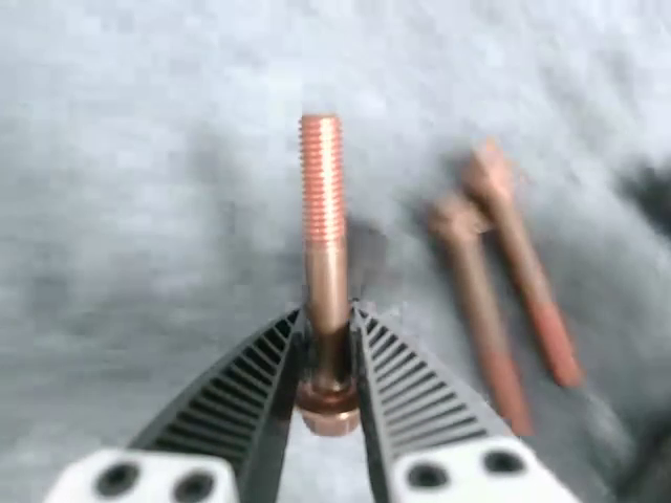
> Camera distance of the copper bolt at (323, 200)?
Around 11.3 cm
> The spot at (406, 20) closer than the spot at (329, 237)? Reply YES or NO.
NO
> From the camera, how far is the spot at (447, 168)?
Around 14.6 cm
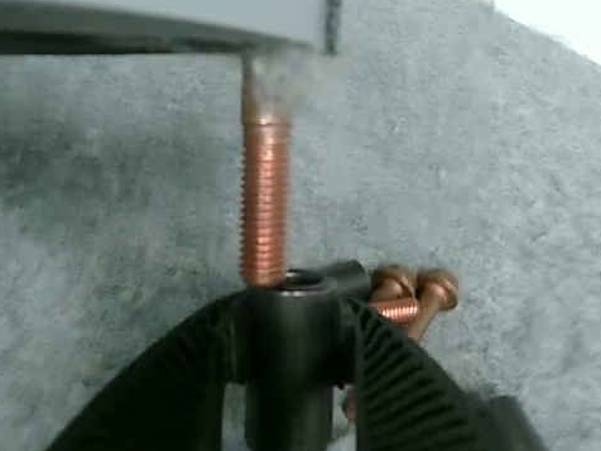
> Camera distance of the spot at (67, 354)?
Around 19.7 cm
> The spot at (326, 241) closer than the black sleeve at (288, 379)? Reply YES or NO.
NO
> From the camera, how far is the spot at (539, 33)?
Around 42.3 cm
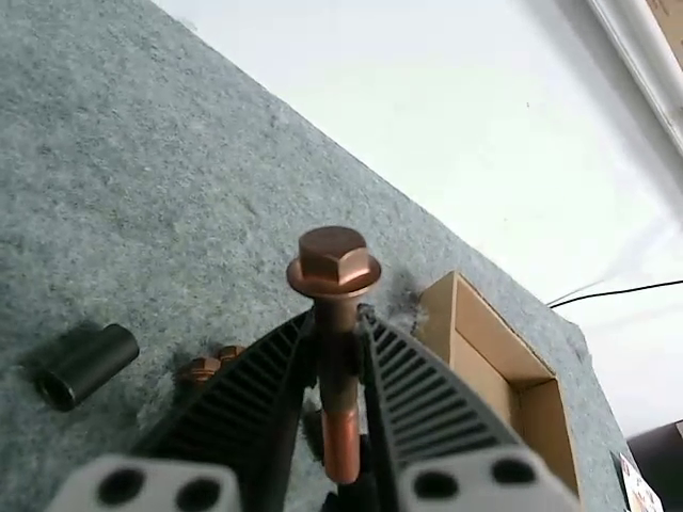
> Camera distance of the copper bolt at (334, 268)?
Around 10.8 cm
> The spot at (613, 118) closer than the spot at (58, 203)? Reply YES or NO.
NO
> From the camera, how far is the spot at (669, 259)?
Around 65.3 cm
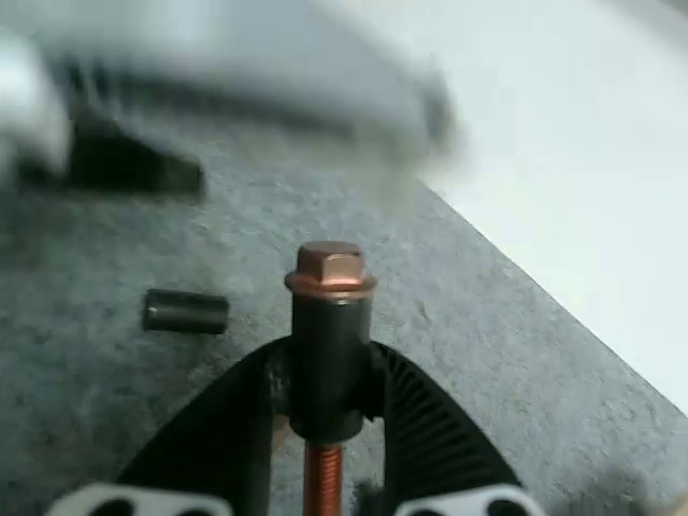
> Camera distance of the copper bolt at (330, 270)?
Around 11.0 cm
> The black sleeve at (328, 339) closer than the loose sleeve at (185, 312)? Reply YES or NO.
YES
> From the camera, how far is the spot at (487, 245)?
Around 43.2 cm
